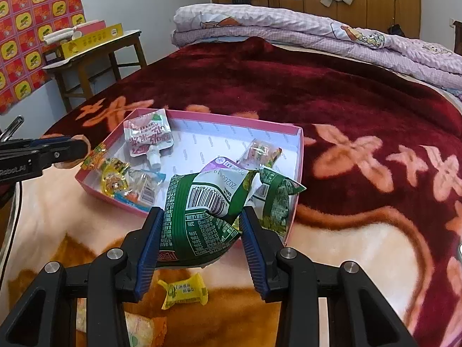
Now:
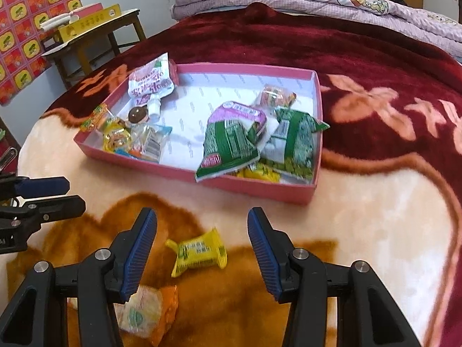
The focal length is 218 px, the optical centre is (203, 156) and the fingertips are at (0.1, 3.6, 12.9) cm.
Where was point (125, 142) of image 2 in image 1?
[122, 186]
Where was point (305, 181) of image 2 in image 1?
[279, 236]
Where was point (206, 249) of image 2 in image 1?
[191, 290]
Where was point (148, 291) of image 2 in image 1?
[142, 320]
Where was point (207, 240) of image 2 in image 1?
[192, 282]
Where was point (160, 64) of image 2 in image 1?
[159, 118]
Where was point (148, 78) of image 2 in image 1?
[147, 128]
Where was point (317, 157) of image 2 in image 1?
[291, 217]
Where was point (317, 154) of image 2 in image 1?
[292, 214]
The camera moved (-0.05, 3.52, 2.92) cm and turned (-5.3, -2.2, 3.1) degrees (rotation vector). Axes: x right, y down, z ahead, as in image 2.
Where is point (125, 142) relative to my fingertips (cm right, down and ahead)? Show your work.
In image 1: (122, 186)
Lens distortion: too large to triangulate
Estimated depth ≈ 24.4 cm
Right of the camera ≈ -9.2 cm
Down from the camera ≈ -1.6 cm
Offset = (right, down, depth) - fingertips = (-9.2, -1.6, 24.4) - (0.1, 3.6, 12.9) = (-9.3, -5.2, 11.5) cm
Would the fingertips close on that exact spot? no
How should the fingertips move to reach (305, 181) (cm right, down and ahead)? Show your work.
In image 1: (279, 236)
Lens distortion: too large to triangulate
Estimated depth ≈ 17.2 cm
Right of the camera ≈ 8.7 cm
Down from the camera ≈ 2.2 cm
Offset = (right, down, depth) - fingertips = (8.7, 2.2, 17.2) - (0.1, 3.6, 12.9) = (8.6, -1.4, 4.3) cm
Would the fingertips close on that exact spot? no
